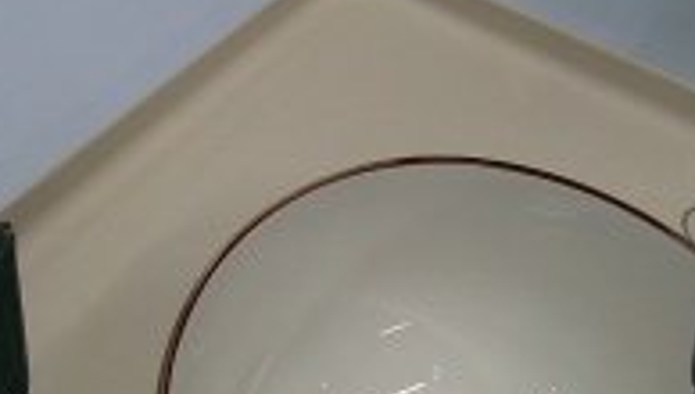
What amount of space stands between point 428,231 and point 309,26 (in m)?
0.14

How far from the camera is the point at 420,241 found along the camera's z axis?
0.17m

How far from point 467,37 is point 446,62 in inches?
0.77

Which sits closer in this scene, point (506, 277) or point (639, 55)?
point (506, 277)

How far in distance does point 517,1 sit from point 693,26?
0.07 m

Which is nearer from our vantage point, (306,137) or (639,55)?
(306,137)

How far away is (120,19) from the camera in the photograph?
0.28 m

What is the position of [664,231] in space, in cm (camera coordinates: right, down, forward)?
(6.2, 0.7, 15.9)

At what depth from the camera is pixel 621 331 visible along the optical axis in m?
0.17

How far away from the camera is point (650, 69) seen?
28.7 cm

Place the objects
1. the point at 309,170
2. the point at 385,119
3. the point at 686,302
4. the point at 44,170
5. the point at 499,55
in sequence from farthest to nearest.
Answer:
the point at 499,55
the point at 385,119
the point at 309,170
the point at 44,170
the point at 686,302

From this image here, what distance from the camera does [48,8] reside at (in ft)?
0.91

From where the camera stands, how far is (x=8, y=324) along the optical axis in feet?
0.28

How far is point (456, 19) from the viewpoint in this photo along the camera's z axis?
1.002 ft

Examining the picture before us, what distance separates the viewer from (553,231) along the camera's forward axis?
16.6 centimetres

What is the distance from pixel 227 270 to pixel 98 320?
72mm

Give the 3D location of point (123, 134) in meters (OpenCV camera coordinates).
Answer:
(-0.068, -0.019, 0.231)

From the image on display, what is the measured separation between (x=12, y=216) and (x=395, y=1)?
0.566ft

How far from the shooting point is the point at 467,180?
0.16 m

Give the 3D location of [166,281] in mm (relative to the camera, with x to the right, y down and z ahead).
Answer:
(-49, 23, 208)

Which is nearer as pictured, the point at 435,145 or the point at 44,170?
the point at 44,170

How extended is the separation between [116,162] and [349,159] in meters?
0.07

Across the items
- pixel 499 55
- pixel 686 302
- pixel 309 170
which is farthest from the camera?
pixel 499 55
